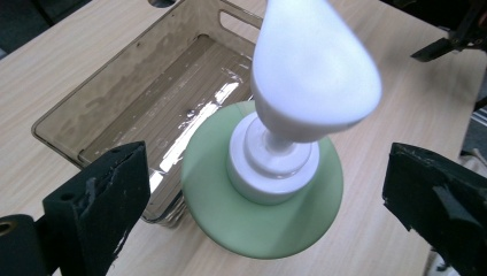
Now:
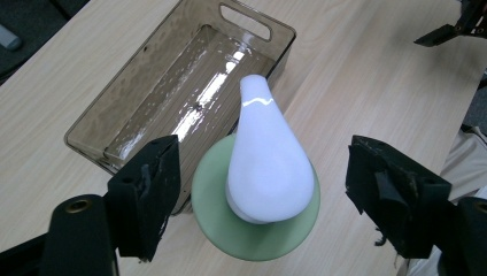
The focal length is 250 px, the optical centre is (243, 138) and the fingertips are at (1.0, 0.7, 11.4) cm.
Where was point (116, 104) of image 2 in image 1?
[100, 100]
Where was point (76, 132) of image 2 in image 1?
[48, 125]
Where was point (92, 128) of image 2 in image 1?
[69, 123]
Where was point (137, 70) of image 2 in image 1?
[127, 67]
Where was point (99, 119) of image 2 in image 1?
[78, 114]
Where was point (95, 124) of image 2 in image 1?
[73, 120]
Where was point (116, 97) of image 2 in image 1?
[101, 92]
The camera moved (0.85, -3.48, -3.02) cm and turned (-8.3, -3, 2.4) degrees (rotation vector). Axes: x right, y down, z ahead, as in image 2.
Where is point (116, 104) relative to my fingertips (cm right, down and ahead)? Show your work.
Match in image 1: (100, 100)
Lens distortion: small
Without the rotation = (100, 100) rotated by (8.3, 3, -2.4) degrees = (111, 69)
Parallax in y = 69 − 104 = -35 px
Pixels from centre = 69 − 138 = -69 px
Depth = (focal length × move down − pixels from centre × move ahead) ÷ parallax = (250 × (-3.48) − (-69) × (-3.02)) ÷ (-35) = (-870 − 208.38) ÷ (-35) = -1078.38 ÷ (-35) = 30.8 cm
Right of the camera = (x − centre x) × depth ÷ focal length = (116 − 243) × 30.8 ÷ 250 = -15.6 cm
Down from the camera = (y − centre y) × depth ÷ focal length = (104 − 138) × 30.8 ÷ 250 = -4.2 cm
From the fingertips = (right, down, depth) − fingertips = (-15.6, -4.2, 30.8) − (1.0, 0.7, 11.4) = (-16.6, -4.9, 19.4) cm
Between the fingers? no
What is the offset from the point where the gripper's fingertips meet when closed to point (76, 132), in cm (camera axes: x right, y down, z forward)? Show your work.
Match in image 1: (48, 125)
Lens distortion: small
Without the rotation = (48, 125) rotated by (8.3, 3, -2.4) degrees = (64, 97)
Parallax in y = 97 − 132 = -35 px
Pixels from centre = 97 − 138 = -41 px
Depth = (focal length × move down − pixels from centre × move ahead) ÷ parallax = (250 × (-3.48) − (-41) × (-3.02)) ÷ (-35) = (-870 − 123.82) ÷ (-35) = -993.82 ÷ (-35) = 28.4 cm
Right of the camera ≈ -19.2 cm
Down from the camera ≈ -0.6 cm
From the fingertips = (right, down, depth) − fingertips = (-19.2, -0.6, 28.4) − (1.0, 0.7, 11.4) = (-20.2, -1.3, 17.0) cm
Between the fingers? no
